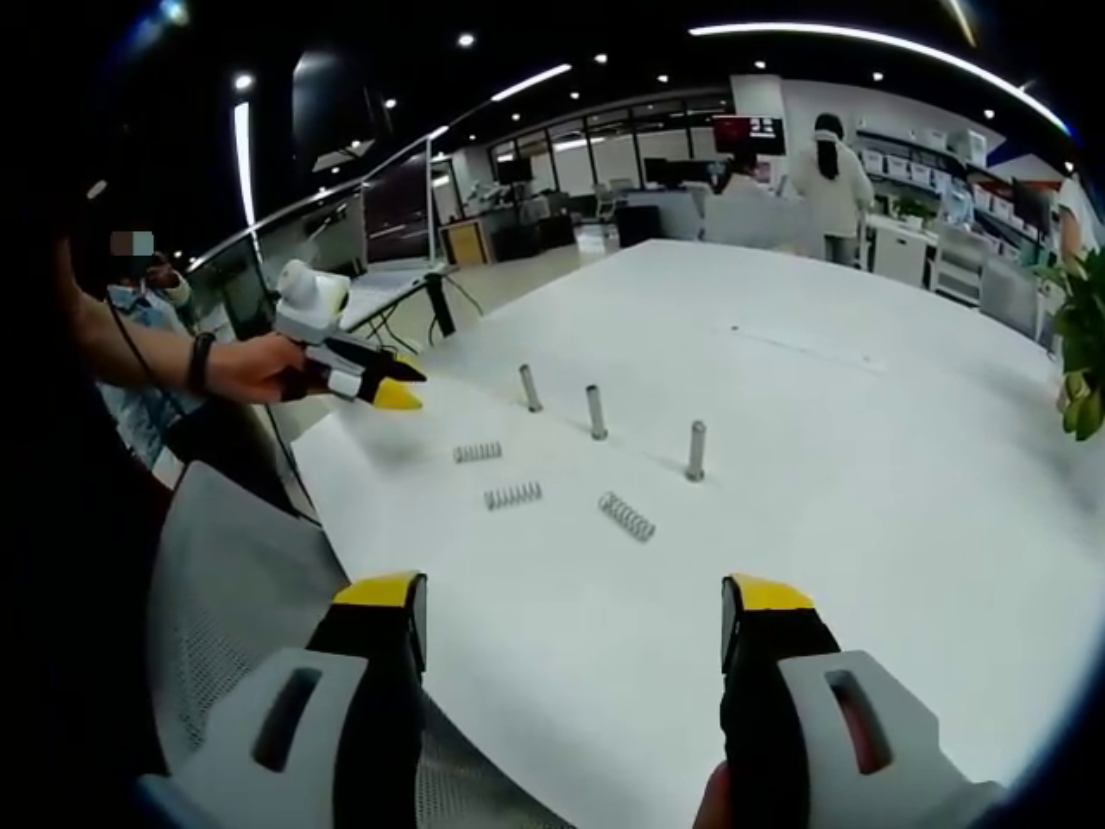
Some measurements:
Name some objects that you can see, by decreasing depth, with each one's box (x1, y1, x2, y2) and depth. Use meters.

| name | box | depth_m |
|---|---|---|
| gray mesh chair | [594, 178, 634, 221] | 4.830 |
| black monitor | [497, 159, 534, 185] | 4.411 |
| black monitor | [644, 157, 672, 187] | 4.335 |
| black monitor | [668, 161, 715, 183] | 4.258 |
| metal spring | [454, 440, 502, 463] | 0.386 |
| metal bolt | [587, 385, 608, 440] | 0.363 |
| metal spring | [485, 482, 542, 511] | 0.327 |
| metal bolt | [685, 421, 706, 482] | 0.275 |
| metal spring | [599, 492, 656, 542] | 0.271 |

